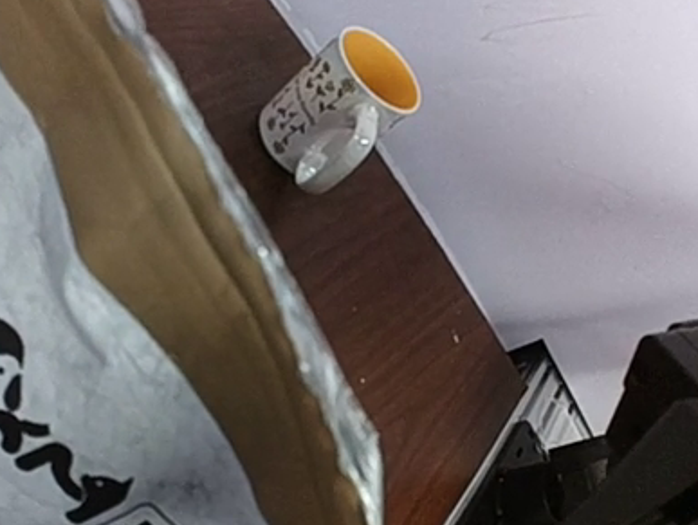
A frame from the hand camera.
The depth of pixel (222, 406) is 4 inches.
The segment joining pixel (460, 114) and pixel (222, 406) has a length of 23 inches.
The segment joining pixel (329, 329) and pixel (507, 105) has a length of 12 inches.
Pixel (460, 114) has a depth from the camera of 25 inches.
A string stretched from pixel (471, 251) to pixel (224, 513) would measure 24 inches.
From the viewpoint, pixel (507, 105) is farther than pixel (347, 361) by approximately 5 inches.
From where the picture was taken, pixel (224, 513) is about 4 inches away.
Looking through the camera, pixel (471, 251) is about 27 inches away.
